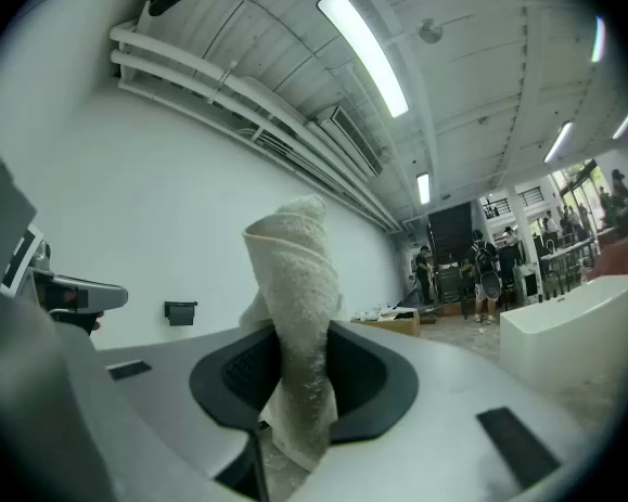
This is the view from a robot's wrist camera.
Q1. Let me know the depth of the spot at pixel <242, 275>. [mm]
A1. I'd say 1220 mm.

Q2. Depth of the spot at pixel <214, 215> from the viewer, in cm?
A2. About 112.3 cm from the camera.

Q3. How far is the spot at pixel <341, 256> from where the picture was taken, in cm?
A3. It's roughly 247.1 cm from the lens.

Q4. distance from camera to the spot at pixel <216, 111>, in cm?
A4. I'd estimate 122.0 cm.

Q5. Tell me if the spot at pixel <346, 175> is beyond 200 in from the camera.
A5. Nope.

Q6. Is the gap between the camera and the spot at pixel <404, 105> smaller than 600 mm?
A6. Nope.

